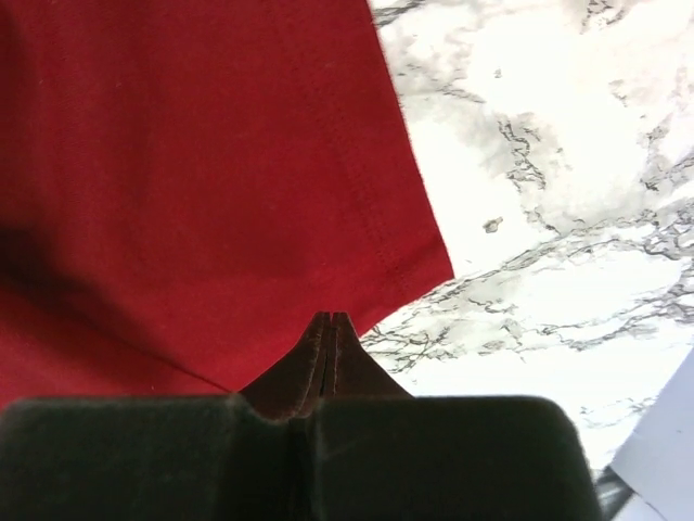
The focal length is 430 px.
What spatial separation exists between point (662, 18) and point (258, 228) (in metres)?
0.162

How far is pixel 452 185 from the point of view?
0.541 ft

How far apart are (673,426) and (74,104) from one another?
21.11 inches

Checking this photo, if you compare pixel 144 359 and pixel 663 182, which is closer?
pixel 144 359

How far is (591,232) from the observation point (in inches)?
8.20

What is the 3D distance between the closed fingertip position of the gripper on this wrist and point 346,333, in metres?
0.031

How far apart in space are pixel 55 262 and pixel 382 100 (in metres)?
0.115

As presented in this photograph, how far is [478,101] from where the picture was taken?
0.147 metres

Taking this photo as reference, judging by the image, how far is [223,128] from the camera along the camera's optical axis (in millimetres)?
126

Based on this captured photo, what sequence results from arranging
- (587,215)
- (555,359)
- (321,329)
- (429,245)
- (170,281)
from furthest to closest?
(555,359) → (587,215) → (429,245) → (170,281) → (321,329)

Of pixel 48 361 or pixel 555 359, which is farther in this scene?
pixel 555 359

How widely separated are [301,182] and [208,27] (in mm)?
52

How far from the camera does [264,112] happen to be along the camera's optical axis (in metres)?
0.126

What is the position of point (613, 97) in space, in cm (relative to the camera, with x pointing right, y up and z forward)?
(10.2, 6.4, 16.4)

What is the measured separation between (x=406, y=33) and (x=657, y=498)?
0.567m

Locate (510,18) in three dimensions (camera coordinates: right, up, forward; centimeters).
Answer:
(5.1, 7.7, 13.4)

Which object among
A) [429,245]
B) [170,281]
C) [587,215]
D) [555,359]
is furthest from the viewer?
[555,359]

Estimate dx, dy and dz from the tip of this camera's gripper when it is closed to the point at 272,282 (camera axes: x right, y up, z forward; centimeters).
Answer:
(-2.4, 1.2, 1.5)

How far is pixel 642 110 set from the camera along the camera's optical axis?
17.2 cm

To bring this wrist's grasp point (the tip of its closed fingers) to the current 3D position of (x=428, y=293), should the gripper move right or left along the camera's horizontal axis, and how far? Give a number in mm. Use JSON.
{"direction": "right", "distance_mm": 43}

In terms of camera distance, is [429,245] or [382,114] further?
[429,245]

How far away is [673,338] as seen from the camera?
12.10 inches

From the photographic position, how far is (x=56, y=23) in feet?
0.327

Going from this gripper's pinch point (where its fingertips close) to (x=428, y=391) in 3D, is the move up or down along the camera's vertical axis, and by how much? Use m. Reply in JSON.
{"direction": "down", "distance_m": 0.055}

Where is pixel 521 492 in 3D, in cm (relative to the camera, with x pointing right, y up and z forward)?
(1.2, -1.6, 2.9)

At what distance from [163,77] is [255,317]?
9.2cm

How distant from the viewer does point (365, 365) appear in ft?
0.309
